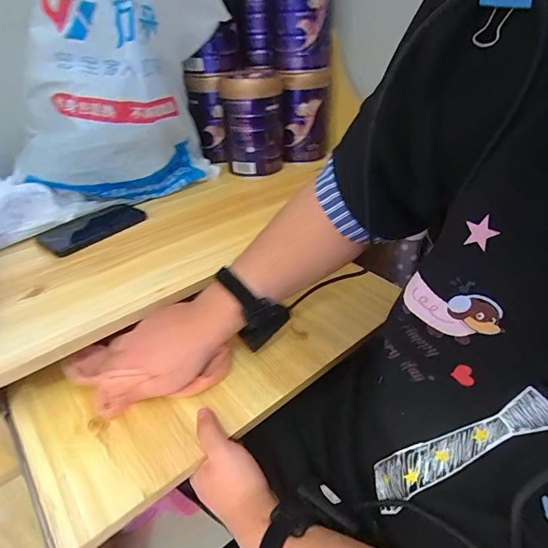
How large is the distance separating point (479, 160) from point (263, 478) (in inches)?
13.48

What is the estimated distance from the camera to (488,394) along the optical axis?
0.279 m

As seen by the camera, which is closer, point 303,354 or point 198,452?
point 198,452

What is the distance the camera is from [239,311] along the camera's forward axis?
43.0 centimetres

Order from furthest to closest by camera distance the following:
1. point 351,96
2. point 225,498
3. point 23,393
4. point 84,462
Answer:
point 351,96 > point 23,393 > point 84,462 > point 225,498

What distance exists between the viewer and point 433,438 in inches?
12.05

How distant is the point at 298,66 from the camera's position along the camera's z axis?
787 mm

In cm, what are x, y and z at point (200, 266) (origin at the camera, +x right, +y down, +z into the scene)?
(-10.6, -1.1, 55.0)

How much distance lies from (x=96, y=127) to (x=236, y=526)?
580 millimetres

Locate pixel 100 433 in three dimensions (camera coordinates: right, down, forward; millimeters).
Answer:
(-194, 179, 431)

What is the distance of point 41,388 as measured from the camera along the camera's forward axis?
47.8cm

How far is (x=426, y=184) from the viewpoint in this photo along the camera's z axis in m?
0.289

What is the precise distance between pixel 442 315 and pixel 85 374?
0.416m

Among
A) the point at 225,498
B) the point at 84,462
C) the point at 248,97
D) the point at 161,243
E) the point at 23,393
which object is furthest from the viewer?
the point at 248,97

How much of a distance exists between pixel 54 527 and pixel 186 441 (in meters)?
0.136

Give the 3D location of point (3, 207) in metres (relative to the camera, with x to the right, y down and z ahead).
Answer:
(-0.437, -0.108, 0.620)

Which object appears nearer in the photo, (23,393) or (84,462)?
(84,462)

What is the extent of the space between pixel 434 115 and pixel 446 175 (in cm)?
4.3

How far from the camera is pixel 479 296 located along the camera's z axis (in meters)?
0.257

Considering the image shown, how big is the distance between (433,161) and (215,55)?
2.268ft

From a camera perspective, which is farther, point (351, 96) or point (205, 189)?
point (351, 96)

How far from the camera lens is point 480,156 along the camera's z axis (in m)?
0.253

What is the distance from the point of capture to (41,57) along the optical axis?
571 millimetres
